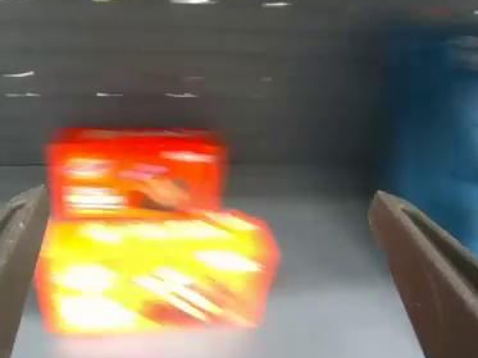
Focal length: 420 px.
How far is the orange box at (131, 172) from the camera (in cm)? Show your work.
True size ≈ 22.2 cm
Edge pixels: (48, 174), (223, 171)
Apparent size = √((223 - 48)² + (174 - 171)²) = 175 px
Depth = focal length × true size / apparent size = 420 × 22.2 / 175 = 53.3 cm
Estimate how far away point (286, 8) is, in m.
0.473
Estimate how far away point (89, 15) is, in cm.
43.5
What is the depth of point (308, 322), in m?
0.416
